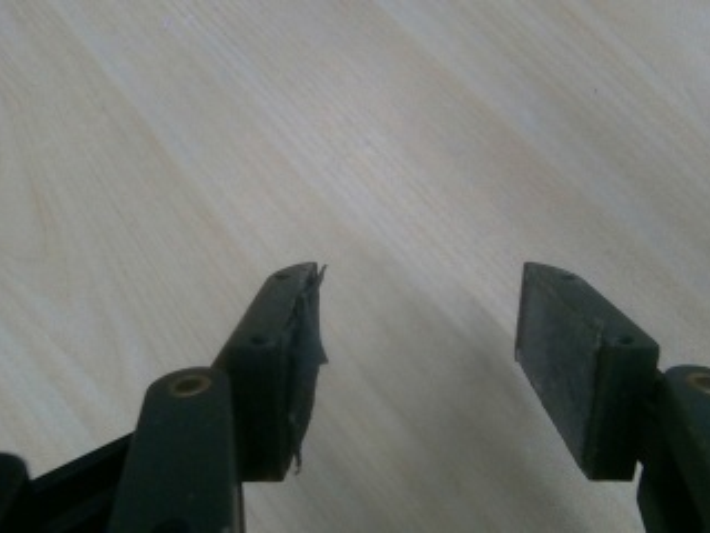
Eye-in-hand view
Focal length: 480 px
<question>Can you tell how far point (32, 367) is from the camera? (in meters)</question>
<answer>0.133 meters.</answer>
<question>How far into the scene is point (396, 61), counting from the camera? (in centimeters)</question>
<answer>14.4 centimeters from the camera.</answer>
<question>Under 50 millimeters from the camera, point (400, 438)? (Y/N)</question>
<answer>N</answer>
